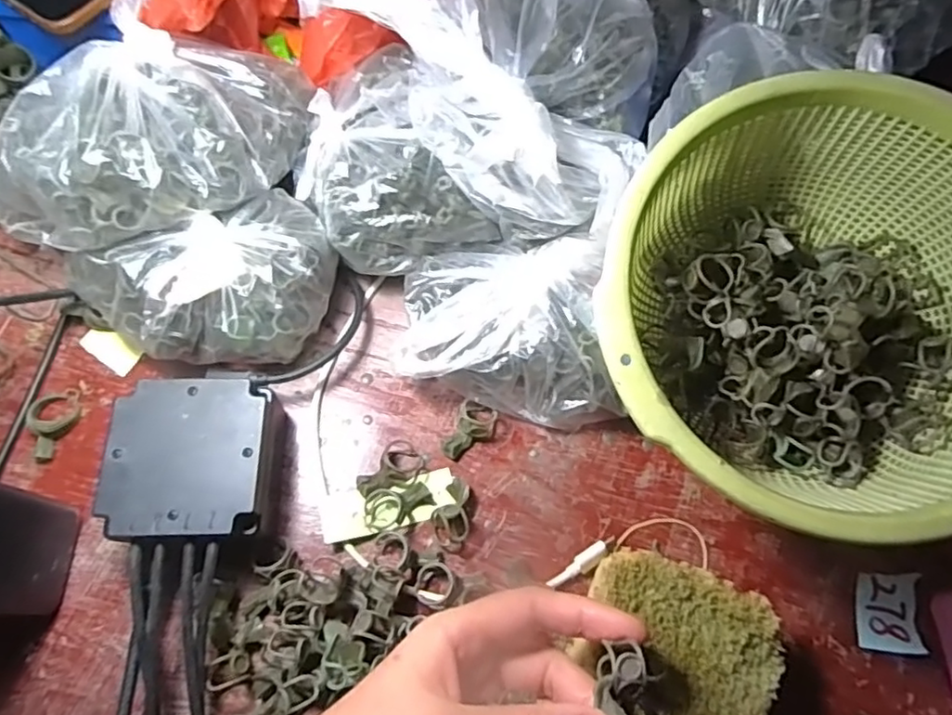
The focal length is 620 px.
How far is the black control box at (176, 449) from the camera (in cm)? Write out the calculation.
Endpoints: (101, 459), (274, 459)
Real size ≈ 9.0 cm
Apparent size = 274 − 101 = 173 px
Depth = focal length × real size / apparent size = 620 × 9.0 / 173 = 32.3 cm
